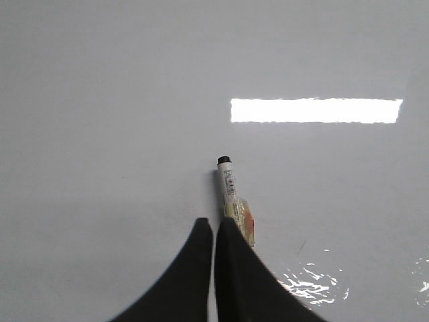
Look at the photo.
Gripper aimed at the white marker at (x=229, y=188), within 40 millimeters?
Nope.
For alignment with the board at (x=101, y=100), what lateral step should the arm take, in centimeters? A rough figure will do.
My estimate is 13 centimeters left.
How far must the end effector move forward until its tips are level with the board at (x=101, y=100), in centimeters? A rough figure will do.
Something like 28 centimeters.
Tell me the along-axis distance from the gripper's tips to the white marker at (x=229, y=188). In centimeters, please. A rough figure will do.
20 centimeters or so.
